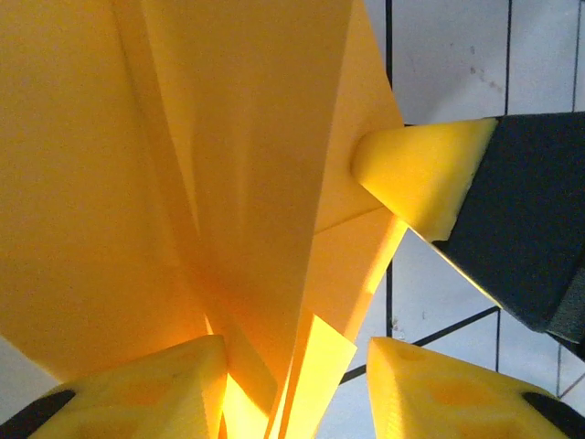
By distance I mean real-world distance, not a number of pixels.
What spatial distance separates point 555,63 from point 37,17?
0.283 metres

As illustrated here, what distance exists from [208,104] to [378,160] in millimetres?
52

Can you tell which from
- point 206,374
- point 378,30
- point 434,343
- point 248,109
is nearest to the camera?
point 206,374

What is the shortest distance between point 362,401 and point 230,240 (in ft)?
0.321

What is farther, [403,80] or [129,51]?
[403,80]

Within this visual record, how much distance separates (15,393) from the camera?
8.4 cm

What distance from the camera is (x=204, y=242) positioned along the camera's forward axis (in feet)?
0.334

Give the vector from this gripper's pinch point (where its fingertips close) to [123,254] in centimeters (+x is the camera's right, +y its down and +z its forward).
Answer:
(-4.5, -2.6, 0.1)

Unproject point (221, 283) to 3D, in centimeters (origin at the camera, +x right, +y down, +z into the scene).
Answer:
(-1.9, 1.8, 10.2)

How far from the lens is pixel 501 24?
0.193 meters

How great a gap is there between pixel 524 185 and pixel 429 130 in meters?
0.027

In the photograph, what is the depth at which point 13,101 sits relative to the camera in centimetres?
7.9

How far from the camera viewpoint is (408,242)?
16.2cm

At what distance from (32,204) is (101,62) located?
0.125 feet

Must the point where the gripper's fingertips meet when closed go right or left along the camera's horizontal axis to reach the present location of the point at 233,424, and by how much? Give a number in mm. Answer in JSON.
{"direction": "left", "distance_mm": 18}

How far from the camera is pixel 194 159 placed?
0.100m

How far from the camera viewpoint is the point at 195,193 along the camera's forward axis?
10.1 centimetres

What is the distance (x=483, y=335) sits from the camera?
209 millimetres

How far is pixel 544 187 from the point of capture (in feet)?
0.283

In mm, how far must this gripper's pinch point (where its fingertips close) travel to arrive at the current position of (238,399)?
24

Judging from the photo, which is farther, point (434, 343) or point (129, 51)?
point (434, 343)

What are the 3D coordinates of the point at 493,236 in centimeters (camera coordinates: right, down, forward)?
(5.1, 0.4, 9.0)

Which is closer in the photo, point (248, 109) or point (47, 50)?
point (47, 50)

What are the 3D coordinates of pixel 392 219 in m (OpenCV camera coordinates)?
(0.036, -0.001, 0.127)

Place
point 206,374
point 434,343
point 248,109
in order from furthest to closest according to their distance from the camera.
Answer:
point 434,343 → point 248,109 → point 206,374

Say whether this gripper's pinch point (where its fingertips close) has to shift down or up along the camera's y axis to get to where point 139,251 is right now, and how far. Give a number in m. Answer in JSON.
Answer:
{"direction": "up", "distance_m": 0.026}

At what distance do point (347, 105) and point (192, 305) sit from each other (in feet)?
0.260
